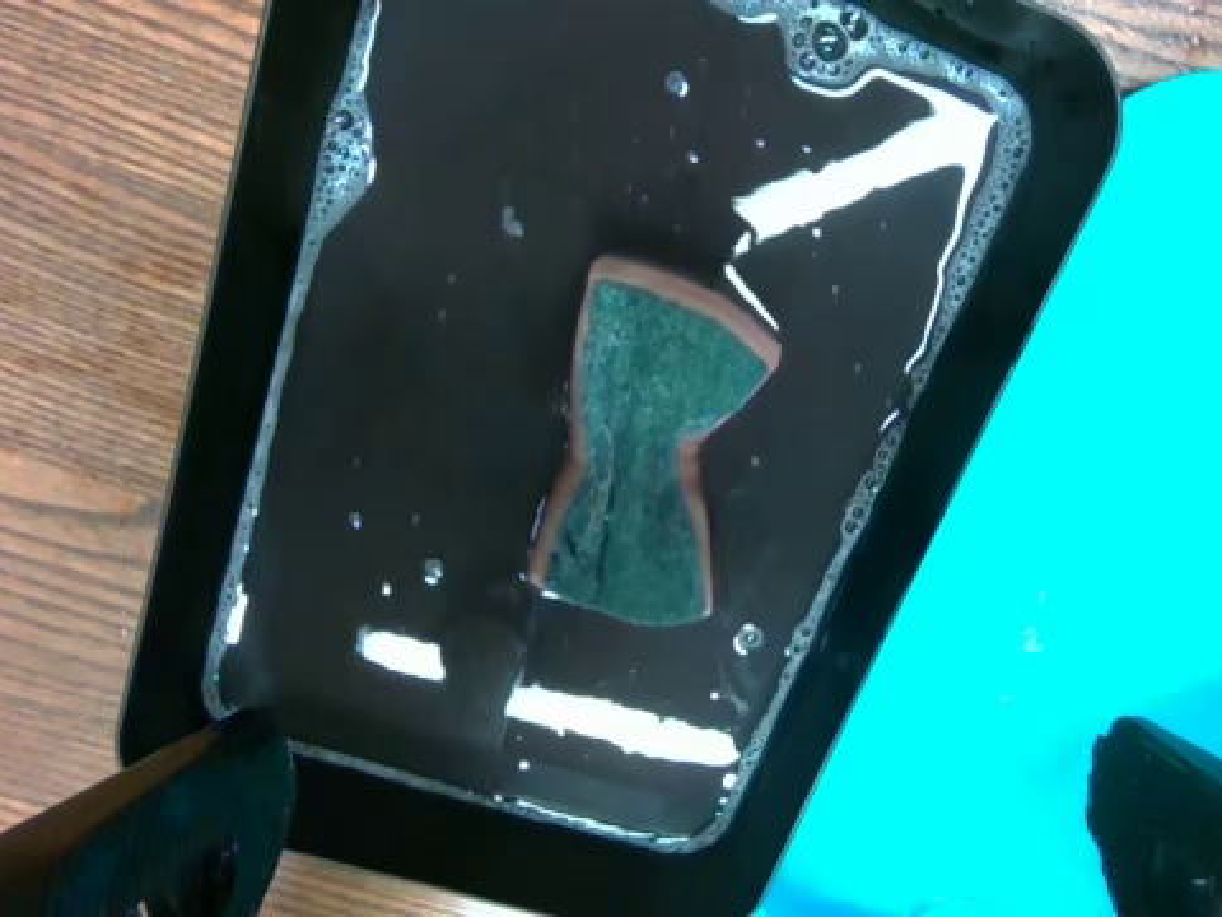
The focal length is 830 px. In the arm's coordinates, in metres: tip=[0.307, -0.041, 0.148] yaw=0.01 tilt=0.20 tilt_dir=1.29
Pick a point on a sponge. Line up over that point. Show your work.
Sponge: pixel (675, 355)
Where the gripper would land: (663, 458)
Gap right in the image ~ 0.002 m
Gap up in the image ~ 0.028 m
Image right, in the arm's axes = (cos(yaw), sin(yaw)) = (cos(0.01), sin(0.01)) = (1.000, 0.010)
Image up, in the arm's axes = (-sin(yaw), cos(yaw)) = (-0.010, 1.000)
Move = gap right * image right + gap up * image up = 0.002 * (1.000, 0.010) + 0.028 * (-0.010, 1.000) = (0.002, 0.028) m
Goal = tip + move = (0.307, -0.041) + (0.002, 0.028) = (0.309, -0.013) m
Length of the move = sqrt(0.002**2 + 0.028**2) = 0.028 m
Lined up to begin with (within 0.02 m)? 0.028 >= 0.02, so no
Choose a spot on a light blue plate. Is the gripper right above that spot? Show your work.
Light blue plate: pixel (1213, 569)
Where the gripper would land: (663, 458)
Gap right in the image ~ 0.175 m
Gap up in the image ~ -0.044 m
Image right, in the arm's axes = (cos(yaw), sin(yaw)) = (cos(0.01), sin(0.01)) = (1.000, 0.010)
Image up, in the arm's axes = (-sin(yaw), cos(yaw)) = (-0.010, 1.000)
Move = gap right * image right + gap up * image up = 0.175 * (1.000, 0.010) + (-0.044) * (-0.010, 1.000) = (0.175, -0.042) m
Goal = tip + move = (0.307, -0.041) + (0.175, -0.042) = (0.482, -0.083) m
Length of the move = sqrt(0.175**2 + (-0.042)**2) = 0.180 m
Lined up (within 0.02 m)? 0.180 >= 0.02, so no
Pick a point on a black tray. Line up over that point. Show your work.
Black tray: pixel (388, 826)
Where the gripper would land: (663, 458)
Gap right in the image ~ -0.084 m
Gap up in the image ~ -0.116 m
Image right, in the arm's axes = (cos(yaw), sin(yaw)) = (cos(0.01), sin(0.01)) = (1.000, 0.010)
Image up, in the arm's axes = (-sin(yaw), cos(yaw)) = (-0.010, 1.000)
Move = gap right * image right + gap up * image up = -0.084 * (1.000, 0.010) + (-0.116) * (-0.010, 1.000) = (-0.083, -0.117) m
Goal = tip + move = (0.307, -0.041) + (-0.083, -0.117) = (0.224, -0.158) m
Length of the move = sqrt((-0.083)**2 + (-0.117)**2) = 0.143 m
Lined up to begin with (within 0.02 m)? 0.143 >= 0.02, so no
